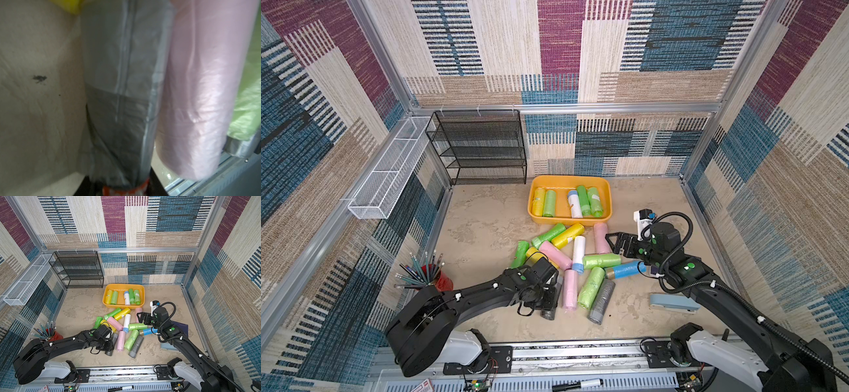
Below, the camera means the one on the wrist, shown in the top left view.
Say which is more distant from the camera: the surface at <58, 17> or the surface at <194, 155>. the surface at <194, 155>
How far do you reckon the surface at <85, 189> is from the surface at <144, 187> (meters)? around 0.033m
Find the depth of the pink roll @ <198, 93>. Give it in meters. around 0.068m
Find the distance between the surface at <5, 181> and the camera. Give it in meters. around 0.069m
camera to the surface at <71, 47> distance pls
Give it in meters. around 0.063m
I'm wondering how far the surface at <58, 17> is from the pink roll @ <198, 93>. Give it in meters. around 0.089m
Can you tell how far the surface at <144, 187> is from the camera (meters)? around 0.065m
distance camera the surface at <85, 189>
Give it in meters. around 0.059m
